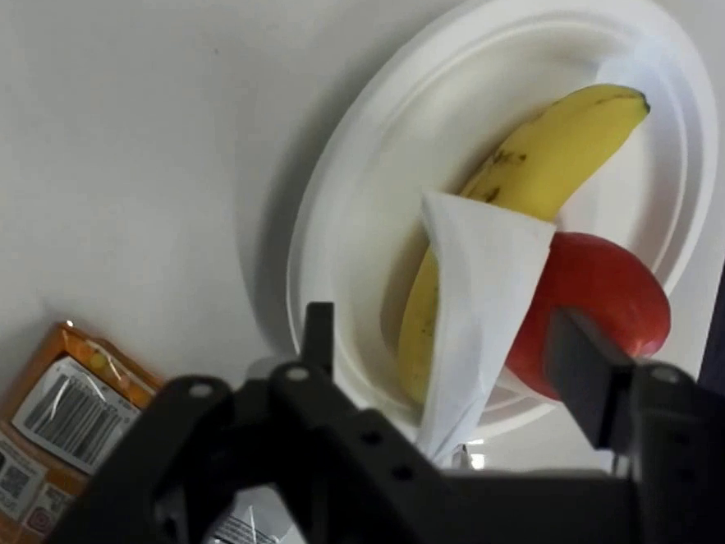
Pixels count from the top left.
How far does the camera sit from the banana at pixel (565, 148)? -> 25.0cm
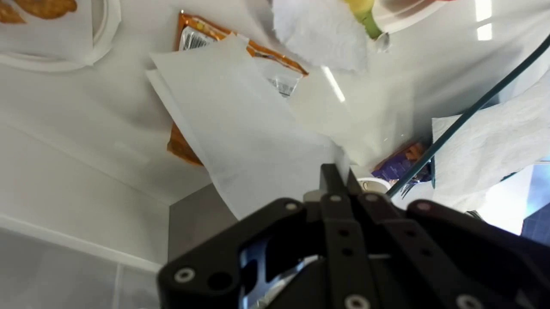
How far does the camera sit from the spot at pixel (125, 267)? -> 42.8cm
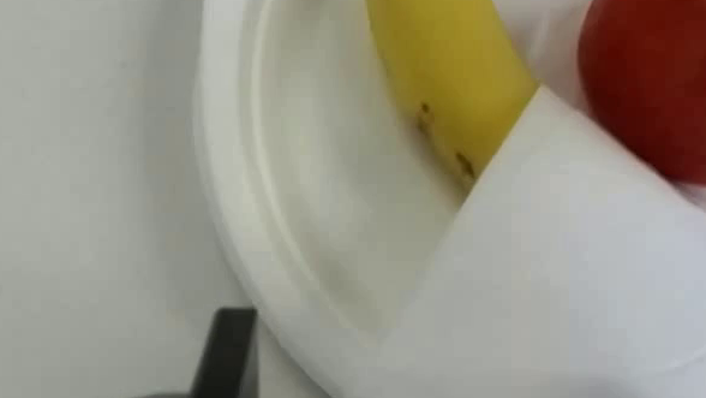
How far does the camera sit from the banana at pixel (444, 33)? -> 24.3cm
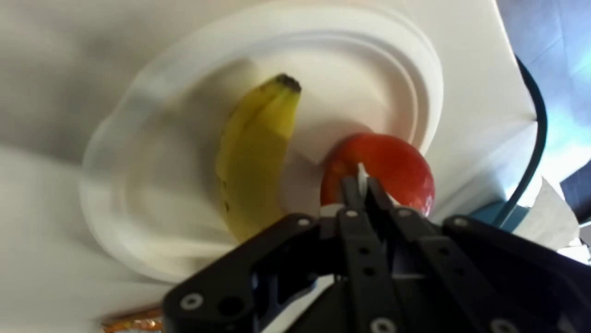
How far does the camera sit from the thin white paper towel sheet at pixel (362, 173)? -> 17.8cm
